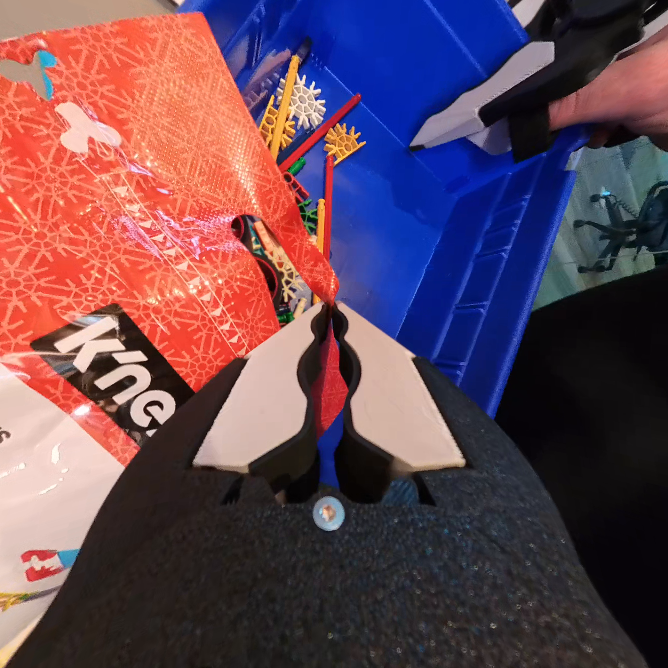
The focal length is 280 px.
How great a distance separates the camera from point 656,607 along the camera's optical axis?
141mm

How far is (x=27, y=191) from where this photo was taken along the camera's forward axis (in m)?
0.077

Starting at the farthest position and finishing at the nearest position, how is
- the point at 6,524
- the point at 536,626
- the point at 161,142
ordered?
the point at 161,142 → the point at 6,524 → the point at 536,626

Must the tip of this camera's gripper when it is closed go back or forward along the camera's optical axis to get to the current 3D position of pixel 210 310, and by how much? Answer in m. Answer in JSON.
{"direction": "back", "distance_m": 0.050}

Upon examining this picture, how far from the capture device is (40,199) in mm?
78

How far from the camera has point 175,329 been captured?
3.81 inches

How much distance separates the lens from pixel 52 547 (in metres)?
0.082

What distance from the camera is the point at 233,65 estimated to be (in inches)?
5.50

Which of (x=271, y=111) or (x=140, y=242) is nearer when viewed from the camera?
(x=140, y=242)

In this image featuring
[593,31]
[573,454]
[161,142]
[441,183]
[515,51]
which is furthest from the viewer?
[441,183]

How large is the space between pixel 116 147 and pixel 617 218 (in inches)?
138.54

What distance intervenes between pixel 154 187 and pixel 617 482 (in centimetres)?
28.2

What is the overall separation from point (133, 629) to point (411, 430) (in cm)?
6.0

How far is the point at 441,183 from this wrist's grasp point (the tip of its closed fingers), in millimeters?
205

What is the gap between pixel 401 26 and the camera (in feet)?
0.610

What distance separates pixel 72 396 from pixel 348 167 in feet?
0.753

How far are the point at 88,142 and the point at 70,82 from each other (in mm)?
17

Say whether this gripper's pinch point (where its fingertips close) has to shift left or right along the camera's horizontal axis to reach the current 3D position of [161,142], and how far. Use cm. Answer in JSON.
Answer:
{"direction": "left", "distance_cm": 5.9}

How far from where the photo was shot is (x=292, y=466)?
7.0cm

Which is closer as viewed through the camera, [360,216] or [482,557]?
[482,557]

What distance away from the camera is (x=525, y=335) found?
270 mm

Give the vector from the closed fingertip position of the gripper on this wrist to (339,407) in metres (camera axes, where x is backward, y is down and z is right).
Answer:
(-0.016, 0.059, 0.003)

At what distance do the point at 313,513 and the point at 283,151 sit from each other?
0.227 meters

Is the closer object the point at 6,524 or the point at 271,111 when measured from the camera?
the point at 6,524

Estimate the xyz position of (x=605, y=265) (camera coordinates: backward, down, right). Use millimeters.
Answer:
(-2458, -603, 2382)

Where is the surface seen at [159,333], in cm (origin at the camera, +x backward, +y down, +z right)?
(-9.4, 0.0, -5.9)

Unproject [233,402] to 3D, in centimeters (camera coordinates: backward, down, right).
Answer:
(-7.9, 1.9, -2.8)
